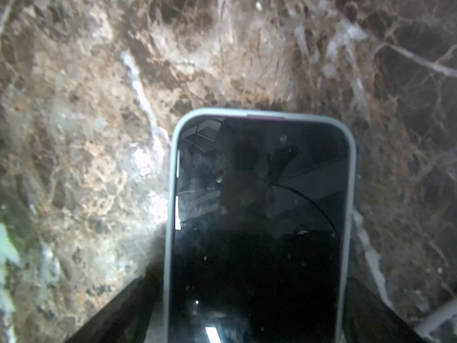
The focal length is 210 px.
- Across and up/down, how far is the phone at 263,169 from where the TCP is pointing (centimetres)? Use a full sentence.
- The gripper is lined up with the phone at 263,169 once it moves 0.8 centimetres to the right and 4.5 centimetres up.
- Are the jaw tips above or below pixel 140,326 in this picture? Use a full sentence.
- In the picture, the jaw tips are above pixel 140,326.
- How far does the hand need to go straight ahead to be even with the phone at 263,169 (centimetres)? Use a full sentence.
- Counting only the direction the gripper points, the phone at 263,169 is ahead of the jaw tips by 1.9 centimetres.
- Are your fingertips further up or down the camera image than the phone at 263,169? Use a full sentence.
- In the camera image, the fingertips appear further down.
